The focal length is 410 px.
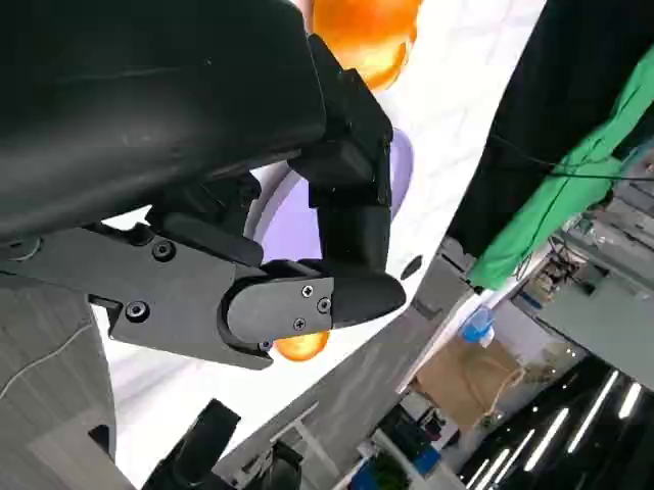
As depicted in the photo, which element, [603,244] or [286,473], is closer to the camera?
[286,473]

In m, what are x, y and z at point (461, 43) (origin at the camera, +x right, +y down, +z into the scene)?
(0.120, -0.191, 0.373)

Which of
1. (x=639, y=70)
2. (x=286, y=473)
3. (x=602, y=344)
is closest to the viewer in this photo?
(x=286, y=473)

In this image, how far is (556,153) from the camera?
2.326 ft

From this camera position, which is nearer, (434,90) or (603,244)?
(434,90)

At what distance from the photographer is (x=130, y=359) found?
0.322 metres

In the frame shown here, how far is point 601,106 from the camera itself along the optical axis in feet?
2.094

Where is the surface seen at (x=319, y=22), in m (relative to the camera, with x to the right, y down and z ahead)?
(-0.008, -0.133, 0.236)

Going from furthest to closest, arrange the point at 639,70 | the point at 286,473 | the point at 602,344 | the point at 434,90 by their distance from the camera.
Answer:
the point at 602,344 > the point at 639,70 > the point at 434,90 > the point at 286,473

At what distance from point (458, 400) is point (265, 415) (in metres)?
0.805

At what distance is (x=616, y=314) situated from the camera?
1176 mm

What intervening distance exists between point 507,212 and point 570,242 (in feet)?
2.271

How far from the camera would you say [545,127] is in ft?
2.295

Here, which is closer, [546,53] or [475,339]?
[546,53]

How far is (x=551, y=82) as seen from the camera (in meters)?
0.661

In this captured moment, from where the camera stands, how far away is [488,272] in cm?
88.9

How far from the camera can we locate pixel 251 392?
56.4 cm

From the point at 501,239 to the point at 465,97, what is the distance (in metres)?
0.466

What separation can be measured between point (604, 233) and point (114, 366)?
5.760 ft

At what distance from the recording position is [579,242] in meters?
1.337

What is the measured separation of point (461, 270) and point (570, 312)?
511mm

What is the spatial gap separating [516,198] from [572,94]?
210 mm

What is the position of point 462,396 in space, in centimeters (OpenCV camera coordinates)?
(41.0, 47.6, 126.5)
